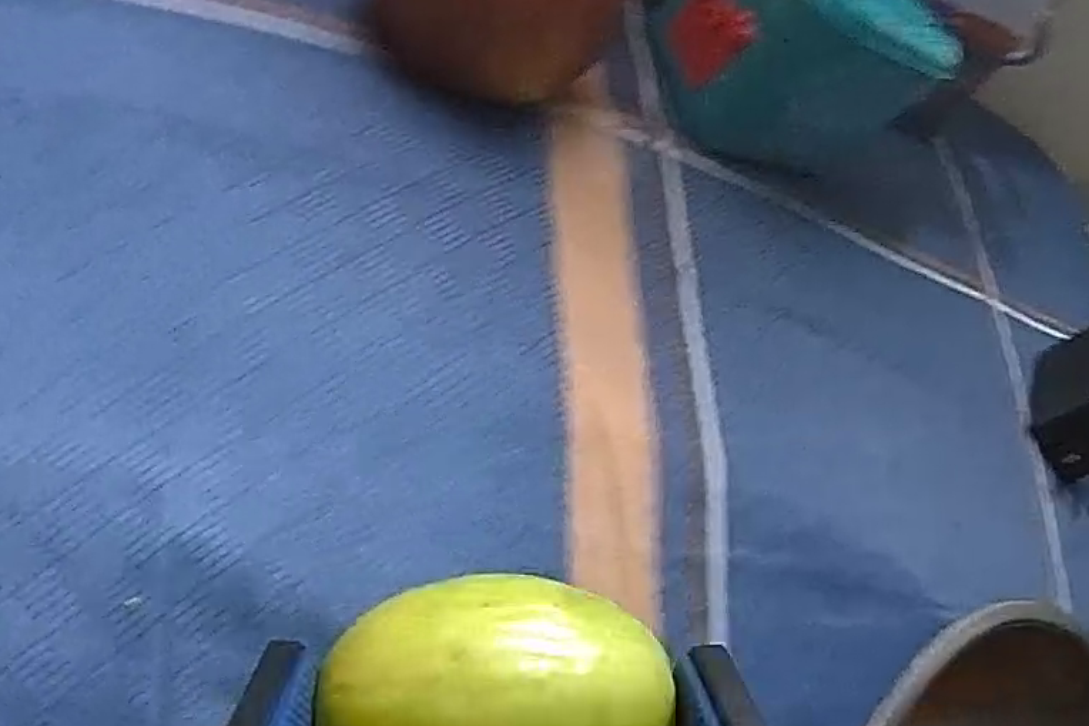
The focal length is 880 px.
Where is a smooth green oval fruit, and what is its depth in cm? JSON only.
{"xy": [489, 705], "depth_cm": 10.5}
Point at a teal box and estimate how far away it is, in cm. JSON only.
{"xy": [791, 54], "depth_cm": 26.0}
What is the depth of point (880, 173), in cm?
35.7
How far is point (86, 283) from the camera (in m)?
0.179
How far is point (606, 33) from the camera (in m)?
0.241
